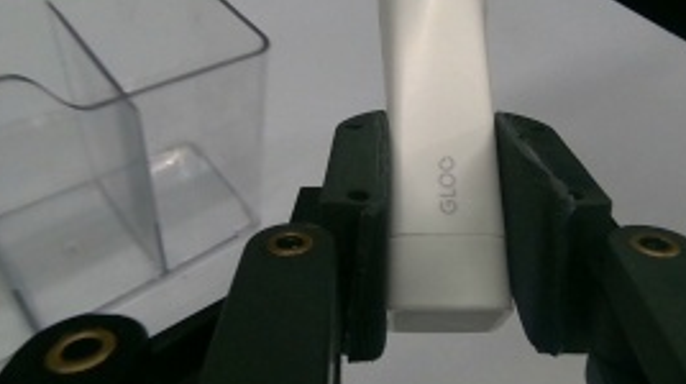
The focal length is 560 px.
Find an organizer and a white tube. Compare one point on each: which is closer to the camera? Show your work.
Organizer: at (65, 60), depth ≈ 17.6 cm
White tube: at (449, 293), depth ≈ 8.8 cm
Compare the depths: 8.8 < 17.6
Answer: white tube
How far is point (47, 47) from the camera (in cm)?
17.5
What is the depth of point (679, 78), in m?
0.37
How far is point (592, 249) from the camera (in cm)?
7.5
